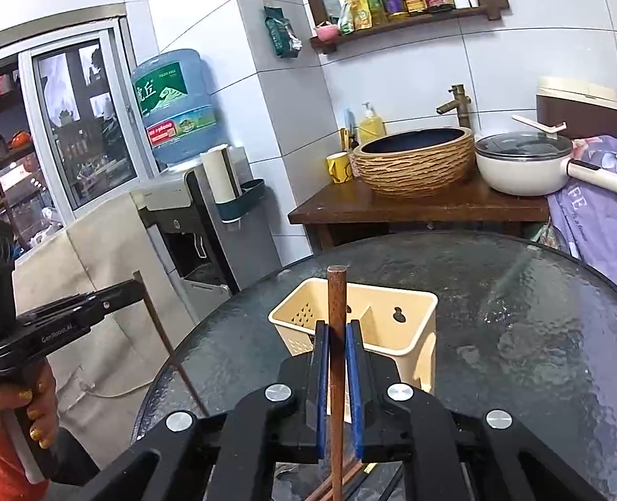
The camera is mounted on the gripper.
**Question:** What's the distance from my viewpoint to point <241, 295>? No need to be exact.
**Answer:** 67 cm

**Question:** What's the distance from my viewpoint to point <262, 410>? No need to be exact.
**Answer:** 7 cm

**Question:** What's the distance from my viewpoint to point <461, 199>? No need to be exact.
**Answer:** 78 cm

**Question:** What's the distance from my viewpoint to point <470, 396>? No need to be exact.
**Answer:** 30 cm

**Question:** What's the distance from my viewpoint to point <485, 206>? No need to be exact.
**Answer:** 70 cm

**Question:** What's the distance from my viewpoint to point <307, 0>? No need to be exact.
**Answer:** 104 cm

